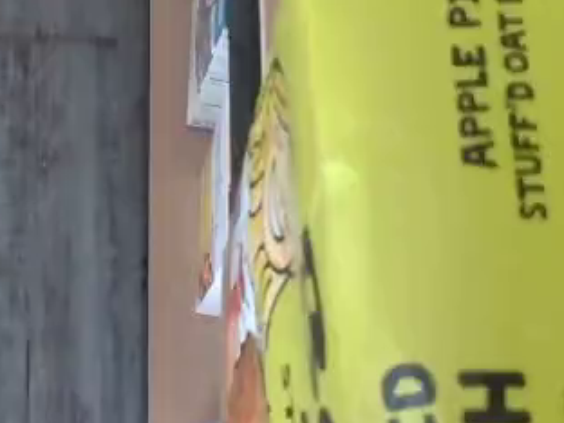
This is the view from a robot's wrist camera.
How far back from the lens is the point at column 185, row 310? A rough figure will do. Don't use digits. thirty-eight inches
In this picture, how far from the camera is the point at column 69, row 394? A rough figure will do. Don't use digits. thirty-nine inches
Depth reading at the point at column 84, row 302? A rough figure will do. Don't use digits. forty inches
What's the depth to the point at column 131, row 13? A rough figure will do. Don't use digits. forty-four inches
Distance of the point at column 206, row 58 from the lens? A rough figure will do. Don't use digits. thirty-six inches
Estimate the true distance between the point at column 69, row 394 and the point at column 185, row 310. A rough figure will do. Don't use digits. six inches
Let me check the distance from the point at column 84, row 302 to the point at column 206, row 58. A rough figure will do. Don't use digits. eleven inches
